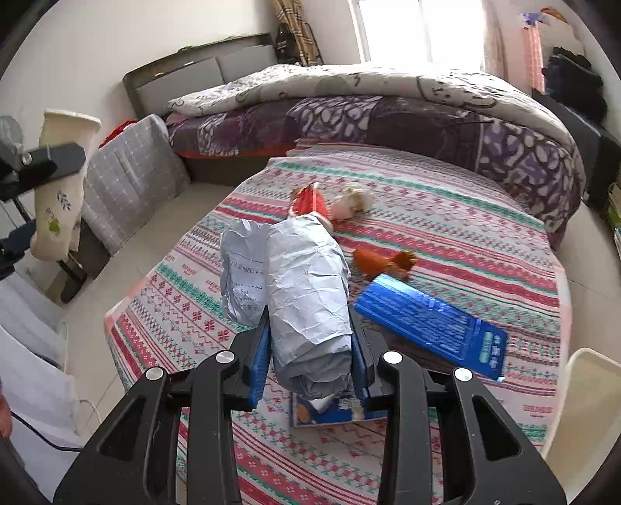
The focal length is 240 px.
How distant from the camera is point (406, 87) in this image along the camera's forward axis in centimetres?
46.4

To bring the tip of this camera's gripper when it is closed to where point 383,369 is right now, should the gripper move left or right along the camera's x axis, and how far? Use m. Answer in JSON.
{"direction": "right", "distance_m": 0.024}

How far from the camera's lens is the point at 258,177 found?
1.562 ft

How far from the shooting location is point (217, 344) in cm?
25.1

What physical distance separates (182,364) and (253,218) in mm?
257

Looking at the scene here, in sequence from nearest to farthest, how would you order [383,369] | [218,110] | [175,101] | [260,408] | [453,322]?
1. [383,369]
2. [453,322]
3. [260,408]
4. [218,110]
5. [175,101]

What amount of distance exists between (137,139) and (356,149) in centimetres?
115.2

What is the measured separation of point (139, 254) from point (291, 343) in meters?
1.160

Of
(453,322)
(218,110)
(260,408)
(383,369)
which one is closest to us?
(383,369)

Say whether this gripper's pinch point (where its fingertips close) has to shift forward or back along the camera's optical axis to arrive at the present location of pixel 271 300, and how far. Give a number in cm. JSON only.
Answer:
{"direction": "back", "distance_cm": 2.3}

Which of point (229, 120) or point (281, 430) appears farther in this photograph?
point (229, 120)

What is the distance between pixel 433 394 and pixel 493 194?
41.6 centimetres

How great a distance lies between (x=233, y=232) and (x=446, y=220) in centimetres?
28.8

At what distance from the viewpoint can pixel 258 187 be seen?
462 millimetres

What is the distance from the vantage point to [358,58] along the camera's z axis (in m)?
1.889

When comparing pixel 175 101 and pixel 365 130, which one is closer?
pixel 365 130

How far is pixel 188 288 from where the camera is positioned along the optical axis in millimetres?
319

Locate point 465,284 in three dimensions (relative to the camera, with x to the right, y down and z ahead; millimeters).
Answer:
(179, 35, 233)

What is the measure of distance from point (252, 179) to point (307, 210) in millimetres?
225

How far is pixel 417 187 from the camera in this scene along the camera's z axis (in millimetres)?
354

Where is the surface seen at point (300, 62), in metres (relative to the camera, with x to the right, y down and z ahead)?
(-0.101, -1.943, 1.855)

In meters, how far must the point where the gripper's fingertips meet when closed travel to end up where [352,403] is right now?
0.102

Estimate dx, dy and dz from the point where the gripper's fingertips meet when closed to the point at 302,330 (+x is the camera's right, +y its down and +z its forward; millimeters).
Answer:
(-4, -6, -38)

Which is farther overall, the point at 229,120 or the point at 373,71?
the point at 229,120

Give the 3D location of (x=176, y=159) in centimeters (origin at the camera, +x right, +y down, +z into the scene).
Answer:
(-75.6, -52.9, 111.8)

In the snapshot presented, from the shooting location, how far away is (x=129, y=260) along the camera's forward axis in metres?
0.916

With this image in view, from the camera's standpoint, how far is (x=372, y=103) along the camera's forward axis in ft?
1.665
